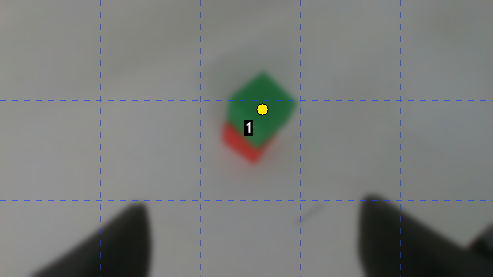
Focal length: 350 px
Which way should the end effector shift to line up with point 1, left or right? right
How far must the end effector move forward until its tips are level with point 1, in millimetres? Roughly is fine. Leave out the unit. 229
